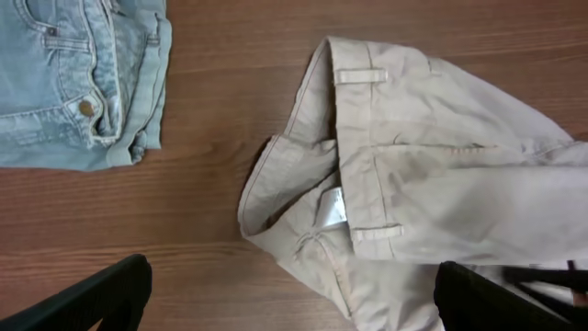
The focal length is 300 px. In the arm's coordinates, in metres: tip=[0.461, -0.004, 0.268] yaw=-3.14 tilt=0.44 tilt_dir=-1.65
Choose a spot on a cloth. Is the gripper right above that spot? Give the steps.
Cloth: at (469, 183)
Where the gripper would land: (285, 190)
Offset right in the image ≈ 0.195 m
Offset up in the image ≈ 0.014 m
Image right, in the arm's axes = (cos(yaw), sin(yaw)) = (cos(-3.14), sin(-3.14)) = (-1.000, -0.002)
Image up, in the arm's axes = (-sin(yaw), cos(yaw)) = (0.002, -1.000)
Move = offset right · image right + offset up · image up = 0.195 · (-1.000, -0.002) + 0.014 · (0.002, -1.000) = (-0.195, -0.014) m
Target = tip + move = (0.461, -0.004) + (-0.195, -0.014) = (0.266, -0.018) m
Length of the move = √((-0.195)² + (-0.014)²) = 0.196 m
Lined up (within 0.02 m)? 0.196 ≥ 0.02, so no
